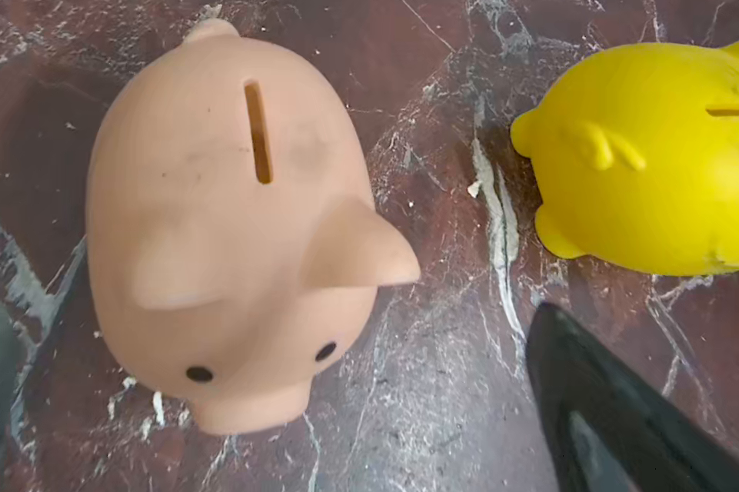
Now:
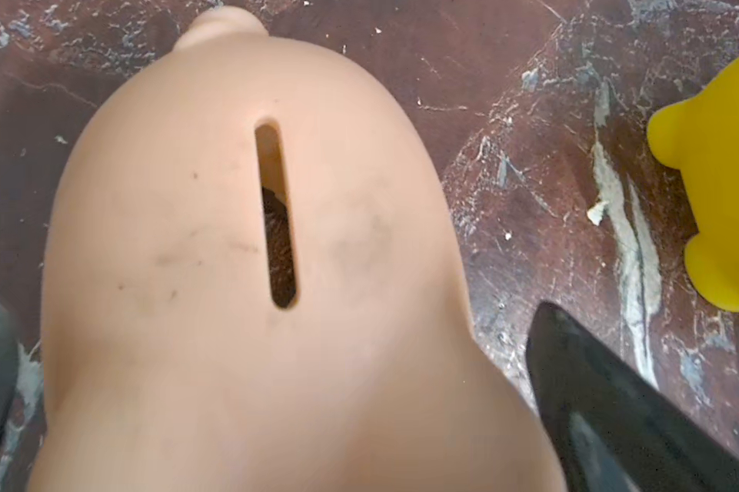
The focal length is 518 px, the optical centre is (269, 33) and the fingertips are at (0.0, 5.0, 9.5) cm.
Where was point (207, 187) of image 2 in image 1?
[217, 116]
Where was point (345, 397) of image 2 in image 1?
[299, 237]
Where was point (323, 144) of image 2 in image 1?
[287, 95]
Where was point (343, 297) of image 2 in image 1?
[298, 179]
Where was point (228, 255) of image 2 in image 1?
[232, 153]
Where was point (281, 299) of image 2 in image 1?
[262, 179]
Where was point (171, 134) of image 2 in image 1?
[190, 88]
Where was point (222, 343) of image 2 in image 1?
[230, 201]
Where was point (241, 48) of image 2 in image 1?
[230, 42]
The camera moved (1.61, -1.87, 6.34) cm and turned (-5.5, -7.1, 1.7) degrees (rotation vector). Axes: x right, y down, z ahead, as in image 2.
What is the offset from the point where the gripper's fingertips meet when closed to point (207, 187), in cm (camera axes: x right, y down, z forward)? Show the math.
In image 1: (217, 116)
Lens distortion: small
Without the rotation = (217, 116) rotated by (5.5, 7.1, -1.7) degrees = (283, 66)
Disparity in y = 66 - 187 = -121 px
Pixels from centre = 66 - 33 = 33 px
Depth = (focal length × move down - pixels from centre × move ahead) / disparity = (518 × (-1.87) - 33 × 6.34) / (-121) = (-968.66 - 209.22) / (-121) = -1177.88 / (-121) = 9.7 cm
Right of the camera ≈ -1.2 cm
Down from the camera ≈ 2.7 cm
Offset = (right, down, depth) - fingertips = (-1.2, 2.7, 9.7) - (0.0, 5.0, 9.5) = (-1.2, -2.3, 0.2) cm
If I closed now, would that point be between the fingertips? no
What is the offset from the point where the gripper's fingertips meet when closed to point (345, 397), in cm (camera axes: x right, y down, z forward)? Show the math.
In image 1: (299, 237)
Lens distortion: small
Without the rotation = (299, 237) rotated by (5.5, 7.1, -1.7) degrees = (367, 182)
Disparity in y = 182 - 397 = -215 px
Pixels from centre = 182 - 33 = 149 px
Depth = (focal length × move down - pixels from centre × move ahead) / disparity = (518 × (-1.87) - 149 × 6.34) / (-215) = (-968.66 - 944.66) / (-215) = -1913.32 / (-215) = 8.9 cm
Right of the camera ≈ 1.3 cm
Down from the camera ≈ 5.8 cm
Offset = (right, down, depth) - fingertips = (1.3, 5.8, 8.9) - (0.0, 5.0, 9.5) = (1.3, 0.8, -0.6) cm
If I closed now, would that point be between the fingertips? yes
